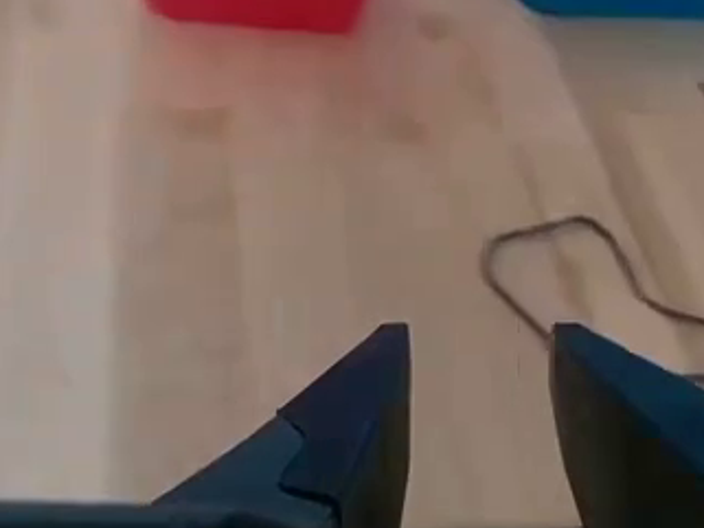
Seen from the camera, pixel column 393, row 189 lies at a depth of 0.328 metres.
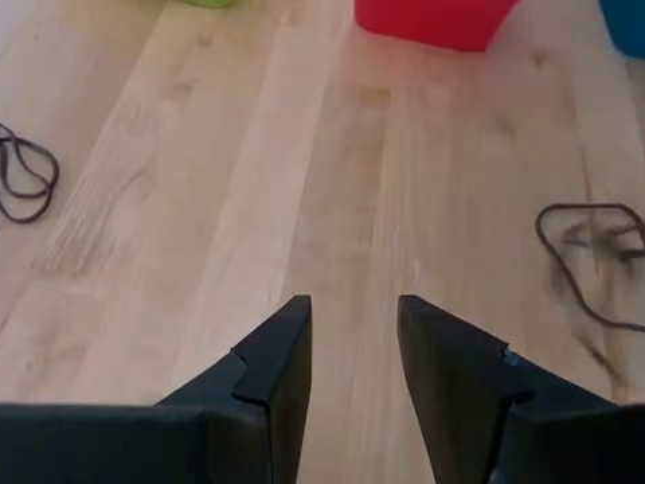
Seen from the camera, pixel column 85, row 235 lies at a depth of 0.254 metres.
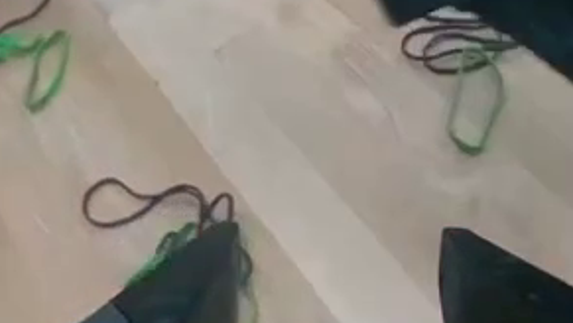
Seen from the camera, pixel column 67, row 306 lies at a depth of 0.395 metres.
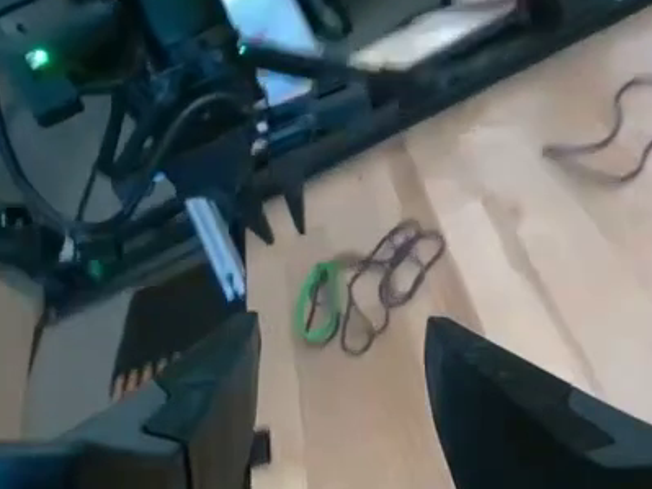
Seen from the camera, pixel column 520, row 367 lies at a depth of 0.083 metres.
